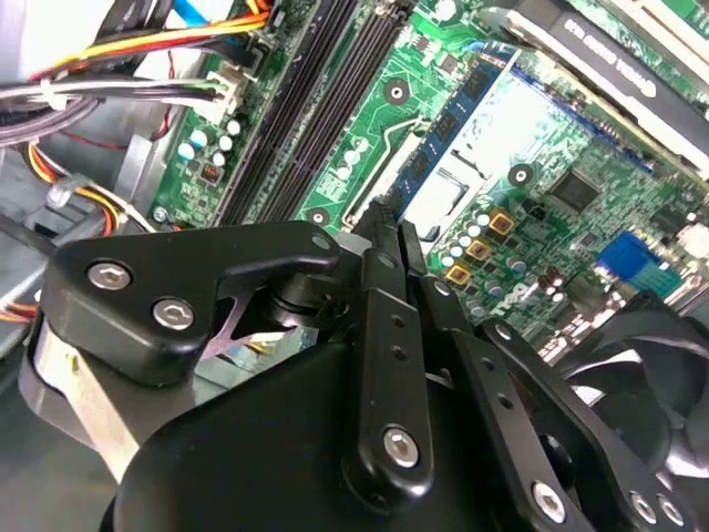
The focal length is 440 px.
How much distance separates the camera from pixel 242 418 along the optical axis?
6.6 centimetres

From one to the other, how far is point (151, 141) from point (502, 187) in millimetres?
181

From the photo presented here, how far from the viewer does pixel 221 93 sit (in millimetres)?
183

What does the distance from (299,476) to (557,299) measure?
0.764 feet

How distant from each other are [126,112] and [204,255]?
17.6 cm

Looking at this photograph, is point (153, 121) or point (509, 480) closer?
point (509, 480)

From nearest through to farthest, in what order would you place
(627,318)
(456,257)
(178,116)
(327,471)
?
(327,471), (627,318), (178,116), (456,257)

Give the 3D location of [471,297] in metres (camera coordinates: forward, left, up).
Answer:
(0.258, -0.069, -0.021)

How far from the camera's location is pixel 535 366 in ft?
0.371

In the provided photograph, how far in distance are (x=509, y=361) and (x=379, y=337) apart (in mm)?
45

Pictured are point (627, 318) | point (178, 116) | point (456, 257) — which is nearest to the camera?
point (627, 318)

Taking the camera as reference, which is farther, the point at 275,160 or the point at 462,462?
the point at 275,160

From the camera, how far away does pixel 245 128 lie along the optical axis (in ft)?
0.684

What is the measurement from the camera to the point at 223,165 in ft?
0.705

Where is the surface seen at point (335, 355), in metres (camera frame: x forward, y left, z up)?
(0.088, 0.004, -0.018)

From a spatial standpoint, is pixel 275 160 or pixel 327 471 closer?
pixel 327 471

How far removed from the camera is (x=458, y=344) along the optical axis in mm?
99

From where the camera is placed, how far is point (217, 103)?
18.3 cm

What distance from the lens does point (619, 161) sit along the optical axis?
21.4cm

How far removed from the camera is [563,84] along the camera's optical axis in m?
0.143

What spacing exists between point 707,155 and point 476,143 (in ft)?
0.302

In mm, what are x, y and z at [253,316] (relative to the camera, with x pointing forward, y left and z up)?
(110, 25, -14)

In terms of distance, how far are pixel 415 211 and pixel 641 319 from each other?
0.367 ft
